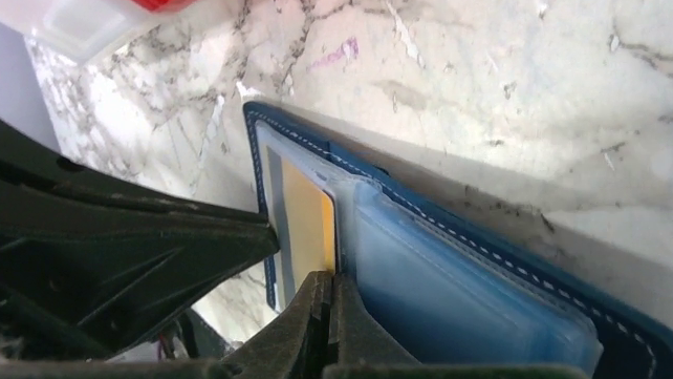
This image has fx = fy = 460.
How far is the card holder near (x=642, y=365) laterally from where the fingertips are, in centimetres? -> I'd say 6.5 centimetres right.
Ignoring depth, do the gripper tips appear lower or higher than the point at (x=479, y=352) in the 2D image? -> The gripper tips are higher in the 2D image.
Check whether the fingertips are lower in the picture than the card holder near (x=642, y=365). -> No.
